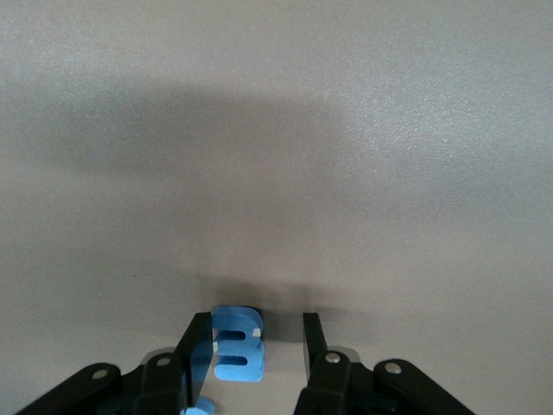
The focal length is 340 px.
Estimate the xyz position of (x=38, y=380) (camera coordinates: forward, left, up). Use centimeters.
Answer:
(17.6, 12.7, -9.1)

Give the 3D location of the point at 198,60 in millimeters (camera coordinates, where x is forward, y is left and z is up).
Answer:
(136, 33, 60)

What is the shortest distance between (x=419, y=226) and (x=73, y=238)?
16.0cm

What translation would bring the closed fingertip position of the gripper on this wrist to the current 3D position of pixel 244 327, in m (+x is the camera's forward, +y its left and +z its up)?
(-0.008, 0.005, 0.005)

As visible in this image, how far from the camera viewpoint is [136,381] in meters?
0.111

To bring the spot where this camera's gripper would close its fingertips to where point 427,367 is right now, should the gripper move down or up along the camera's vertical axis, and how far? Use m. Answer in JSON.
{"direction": "down", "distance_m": 0.021}

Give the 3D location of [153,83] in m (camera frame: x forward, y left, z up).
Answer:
(0.138, 0.052, 0.052)

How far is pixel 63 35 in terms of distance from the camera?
5.30 inches

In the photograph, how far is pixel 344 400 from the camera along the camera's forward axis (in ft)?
0.291

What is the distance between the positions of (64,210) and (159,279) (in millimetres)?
54

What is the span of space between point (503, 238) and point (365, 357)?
8.7cm

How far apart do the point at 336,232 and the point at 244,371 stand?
81mm

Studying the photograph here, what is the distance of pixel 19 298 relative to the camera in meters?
0.165

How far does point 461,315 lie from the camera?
0.526ft

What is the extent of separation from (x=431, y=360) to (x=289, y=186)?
0.114 metres

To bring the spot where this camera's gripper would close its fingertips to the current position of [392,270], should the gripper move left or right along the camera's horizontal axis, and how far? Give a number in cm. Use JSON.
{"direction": "right", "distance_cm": 6.4}

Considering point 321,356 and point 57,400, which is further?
point 321,356

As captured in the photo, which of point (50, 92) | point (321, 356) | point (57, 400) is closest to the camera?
point (57, 400)

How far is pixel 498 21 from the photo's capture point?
0.129 meters

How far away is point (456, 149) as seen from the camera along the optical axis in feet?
0.464

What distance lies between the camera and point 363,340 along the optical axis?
165 mm

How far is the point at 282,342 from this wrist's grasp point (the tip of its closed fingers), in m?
0.015

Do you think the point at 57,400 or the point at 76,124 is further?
the point at 76,124

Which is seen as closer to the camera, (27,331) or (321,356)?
(321,356)

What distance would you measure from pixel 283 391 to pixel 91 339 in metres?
0.103

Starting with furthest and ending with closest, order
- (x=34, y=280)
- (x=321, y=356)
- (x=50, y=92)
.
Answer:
(x=34, y=280), (x=50, y=92), (x=321, y=356)

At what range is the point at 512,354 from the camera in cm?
16.5
